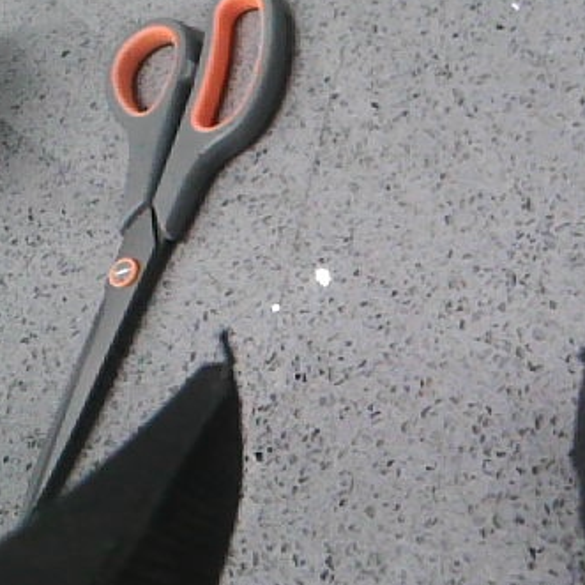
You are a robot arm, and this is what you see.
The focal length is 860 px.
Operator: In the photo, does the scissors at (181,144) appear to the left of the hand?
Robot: yes
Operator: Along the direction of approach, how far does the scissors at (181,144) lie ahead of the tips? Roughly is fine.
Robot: Looks like 0.19 m.
